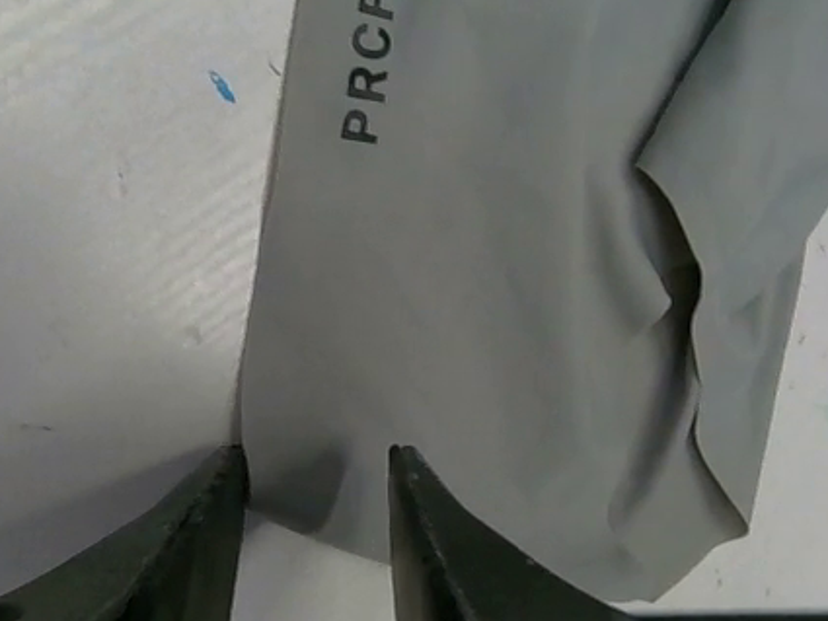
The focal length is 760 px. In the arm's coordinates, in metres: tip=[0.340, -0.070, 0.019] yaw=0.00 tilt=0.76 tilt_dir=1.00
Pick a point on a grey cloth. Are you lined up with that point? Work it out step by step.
Grey cloth: pixel (591, 86)
Going straight down, the gripper lands at: (296, 439)
Offset right in the picture ≈ 0.076 m
Offset up in the picture ≈ 0.074 m
Picture right, in the arm's axes = (cos(yaw), sin(yaw)) = (cos(0.00), sin(0.00)) = (1.000, 0.000)
Picture up, in the arm's axes = (-sin(yaw), cos(yaw)) = (0.000, 1.000)
Move = offset right × picture right + offset up × picture up = 0.076 × (1.000, 0.000) + 0.074 × (0.000, 1.000) = (0.076, 0.074) m
Target = tip + move = (0.340, -0.070) + (0.076, 0.074) = (0.416, 0.004) m
Distance to move = √(0.076² + 0.074²) = 0.106 m
Lined up (within 0.02 m)? 0.106 ≥ 0.02, so no
